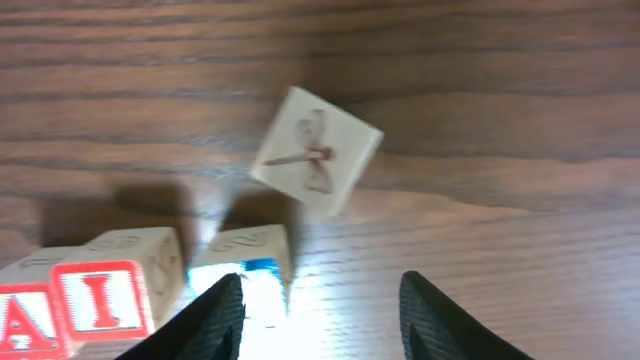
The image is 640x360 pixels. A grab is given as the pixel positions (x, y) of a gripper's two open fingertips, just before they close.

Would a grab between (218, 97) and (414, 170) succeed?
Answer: Yes

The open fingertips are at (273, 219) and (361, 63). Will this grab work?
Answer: Yes

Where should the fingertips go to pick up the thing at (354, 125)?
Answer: [[249, 111], [376, 176]]

